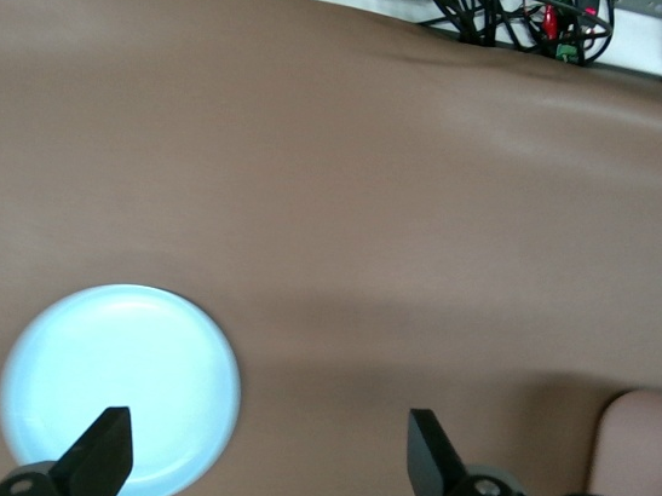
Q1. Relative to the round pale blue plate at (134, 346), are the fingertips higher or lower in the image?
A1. Lower

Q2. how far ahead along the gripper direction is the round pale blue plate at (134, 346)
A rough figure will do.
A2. 24cm

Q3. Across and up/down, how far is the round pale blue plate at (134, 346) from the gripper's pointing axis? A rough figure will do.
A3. Left: 13cm / down: 4cm

